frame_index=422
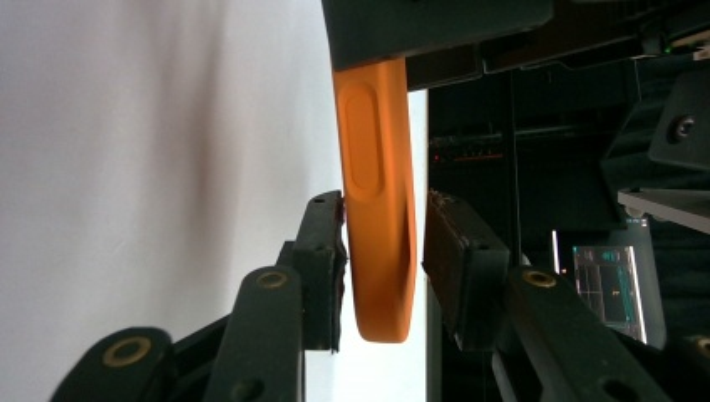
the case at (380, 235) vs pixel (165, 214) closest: The case at (380, 235).
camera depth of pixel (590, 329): 58 millimetres.
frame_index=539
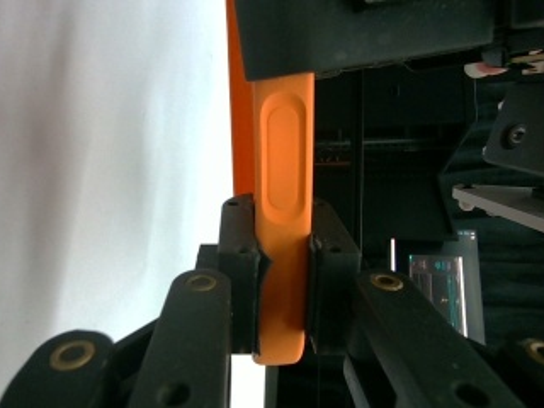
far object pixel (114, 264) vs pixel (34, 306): Pixel (114, 264).
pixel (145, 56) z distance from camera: 188 millimetres.
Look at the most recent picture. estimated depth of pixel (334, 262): 67 millimetres.
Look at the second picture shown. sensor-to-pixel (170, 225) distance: 216 millimetres.
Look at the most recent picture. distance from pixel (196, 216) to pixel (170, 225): 36 millimetres.
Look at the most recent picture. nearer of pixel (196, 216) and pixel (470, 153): Pixel (196, 216).
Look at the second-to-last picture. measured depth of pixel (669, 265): 1878 millimetres.
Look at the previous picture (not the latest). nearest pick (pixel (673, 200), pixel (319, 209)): Pixel (319, 209).
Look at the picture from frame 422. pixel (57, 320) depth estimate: 97 millimetres.
